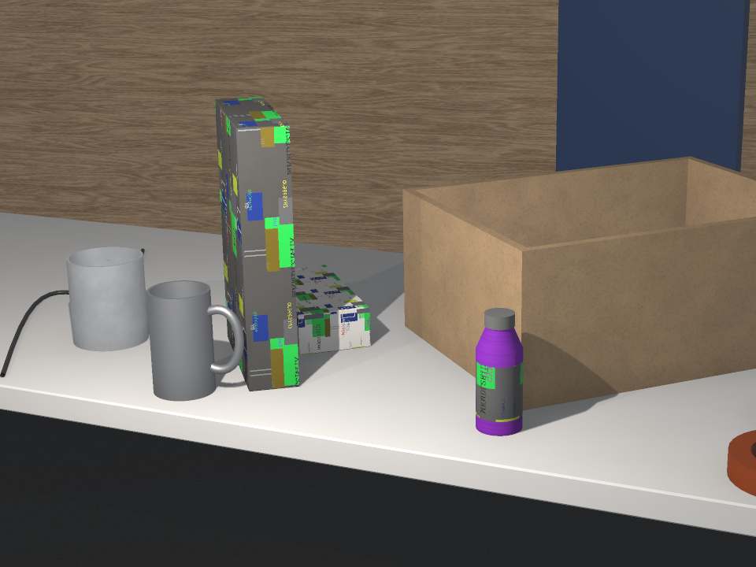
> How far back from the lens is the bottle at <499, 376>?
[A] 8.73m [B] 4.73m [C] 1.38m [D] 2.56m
C
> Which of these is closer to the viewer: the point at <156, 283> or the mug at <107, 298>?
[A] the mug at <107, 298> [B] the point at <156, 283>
A
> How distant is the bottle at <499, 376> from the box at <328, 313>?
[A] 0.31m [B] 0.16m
A
